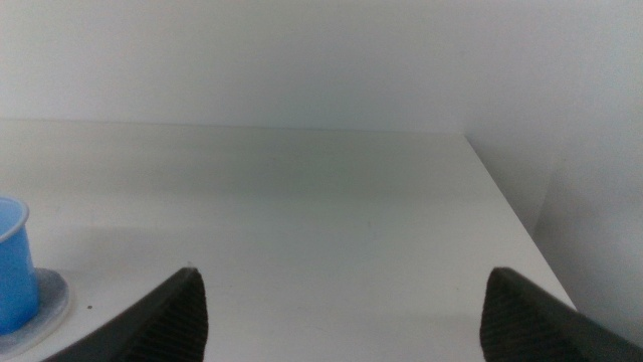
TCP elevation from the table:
158 mm
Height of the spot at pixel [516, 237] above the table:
0 mm
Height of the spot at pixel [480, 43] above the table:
129 mm
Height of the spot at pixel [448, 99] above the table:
53 mm
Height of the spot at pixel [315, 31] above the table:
136 mm
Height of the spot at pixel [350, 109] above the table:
33 mm
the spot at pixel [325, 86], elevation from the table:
64 mm
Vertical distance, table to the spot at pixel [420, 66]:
96 mm
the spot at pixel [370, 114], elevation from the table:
26 mm
